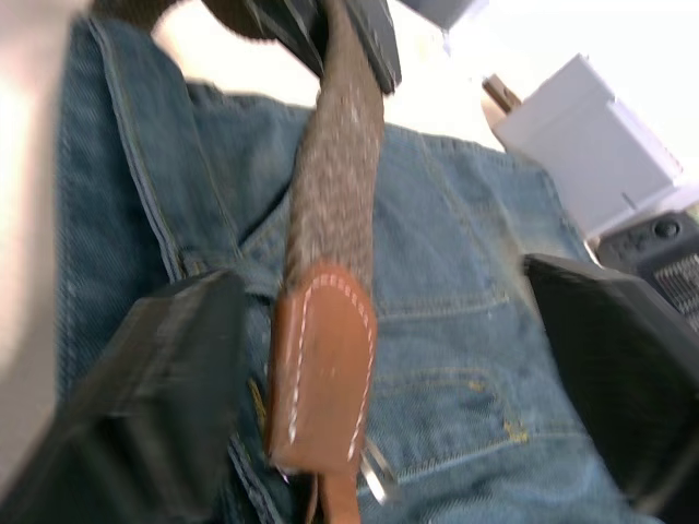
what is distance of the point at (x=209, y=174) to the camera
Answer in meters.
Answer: Its depth is about 0.184 meters.
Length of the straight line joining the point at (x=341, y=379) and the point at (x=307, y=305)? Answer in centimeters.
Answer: It's about 1.8 centimeters.
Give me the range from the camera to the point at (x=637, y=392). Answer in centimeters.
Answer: Approximately 6.5 centimeters.
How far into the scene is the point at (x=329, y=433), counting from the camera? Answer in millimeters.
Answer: 86 millimeters, roughly.
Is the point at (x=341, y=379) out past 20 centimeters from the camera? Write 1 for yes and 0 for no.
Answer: 0
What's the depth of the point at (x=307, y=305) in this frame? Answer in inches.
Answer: It's roughly 3.2 inches from the lens.
